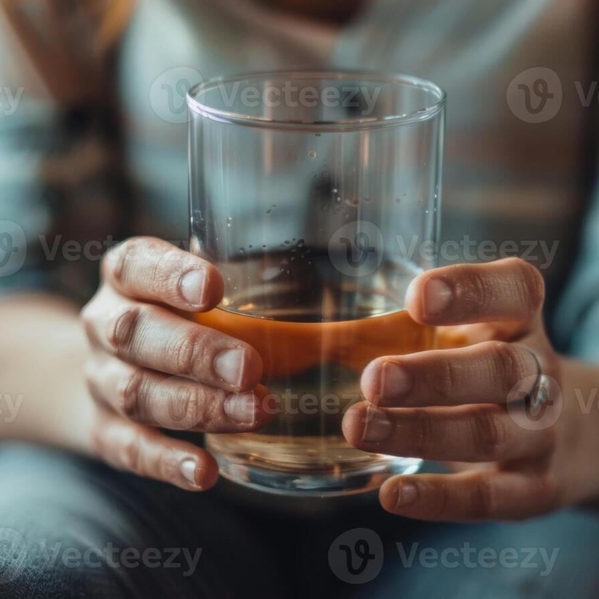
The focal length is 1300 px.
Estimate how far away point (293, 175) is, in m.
0.400
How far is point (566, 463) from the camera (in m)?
0.487
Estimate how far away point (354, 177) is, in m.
0.394
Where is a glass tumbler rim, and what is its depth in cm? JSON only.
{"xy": [319, 123], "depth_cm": 37.7}
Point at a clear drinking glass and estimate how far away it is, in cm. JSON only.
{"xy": [315, 254], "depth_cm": 40.7}
